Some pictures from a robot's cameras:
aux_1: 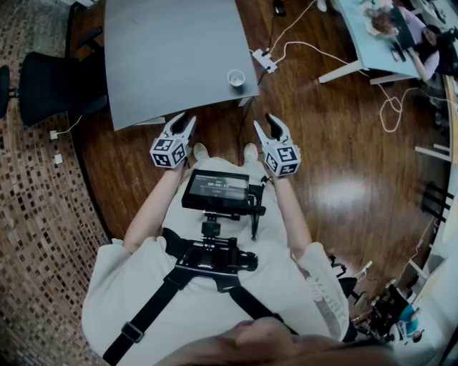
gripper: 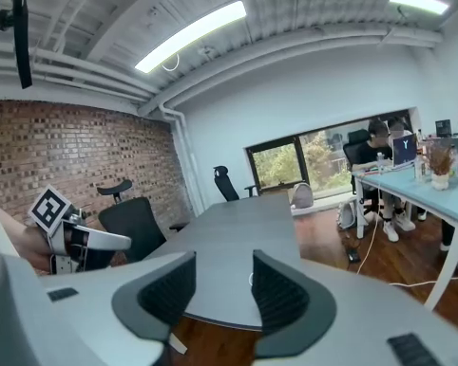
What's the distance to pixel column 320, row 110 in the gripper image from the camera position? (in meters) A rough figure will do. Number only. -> 2.0
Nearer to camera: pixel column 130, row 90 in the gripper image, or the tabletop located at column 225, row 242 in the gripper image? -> tabletop located at column 225, row 242 in the gripper image
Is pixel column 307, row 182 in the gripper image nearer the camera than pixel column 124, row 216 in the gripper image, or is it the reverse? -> pixel column 124, row 216 in the gripper image
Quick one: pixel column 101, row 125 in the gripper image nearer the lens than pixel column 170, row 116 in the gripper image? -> Yes
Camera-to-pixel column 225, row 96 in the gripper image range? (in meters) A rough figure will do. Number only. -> 2.3
